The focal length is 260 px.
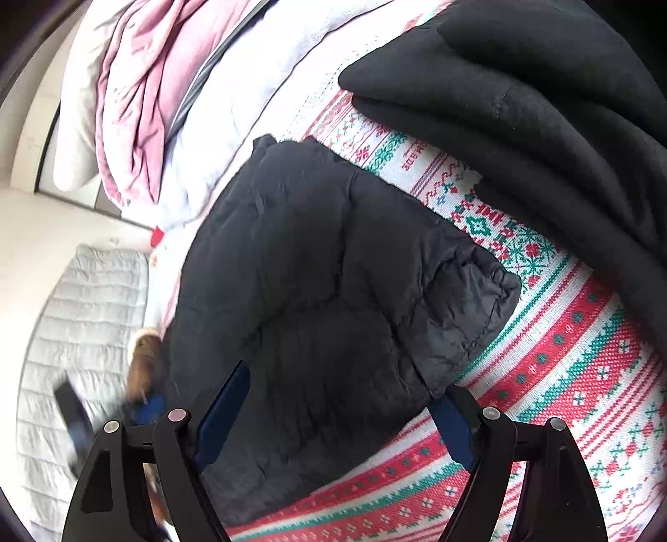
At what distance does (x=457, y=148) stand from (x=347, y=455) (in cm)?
17.3

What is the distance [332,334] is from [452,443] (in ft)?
0.284

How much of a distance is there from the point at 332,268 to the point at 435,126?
4.05 inches

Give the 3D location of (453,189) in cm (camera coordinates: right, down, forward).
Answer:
(7.0, -5.9, 13.2)

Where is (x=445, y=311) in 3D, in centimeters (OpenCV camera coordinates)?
(4.7, 0.9, 10.2)

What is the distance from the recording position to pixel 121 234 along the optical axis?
57.38 inches

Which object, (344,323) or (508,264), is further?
(344,323)

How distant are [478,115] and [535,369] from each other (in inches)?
4.56

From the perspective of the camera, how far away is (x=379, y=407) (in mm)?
112

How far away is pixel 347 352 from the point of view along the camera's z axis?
13.3 centimetres

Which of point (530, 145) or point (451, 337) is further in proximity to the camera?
point (451, 337)

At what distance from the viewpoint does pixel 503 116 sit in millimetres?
65

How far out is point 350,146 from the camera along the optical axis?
203 millimetres

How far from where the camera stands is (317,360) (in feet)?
0.473

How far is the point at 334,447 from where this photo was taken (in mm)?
126

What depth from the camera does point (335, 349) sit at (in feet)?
0.455

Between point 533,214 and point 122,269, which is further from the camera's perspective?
point 122,269

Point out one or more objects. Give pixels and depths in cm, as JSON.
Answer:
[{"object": "puffer jacket", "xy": [334, 300], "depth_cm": 15.0}]
